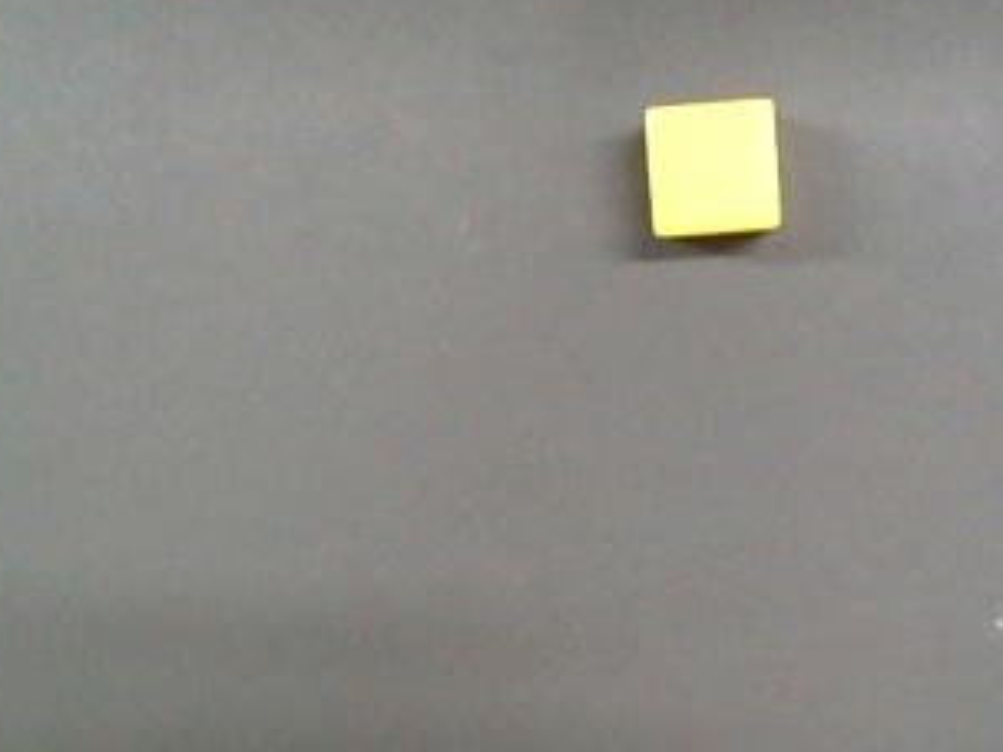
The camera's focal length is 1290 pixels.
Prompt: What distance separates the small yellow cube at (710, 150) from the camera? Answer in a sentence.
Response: From where the picture was taken, the small yellow cube at (710, 150) is about 19.6 inches away.

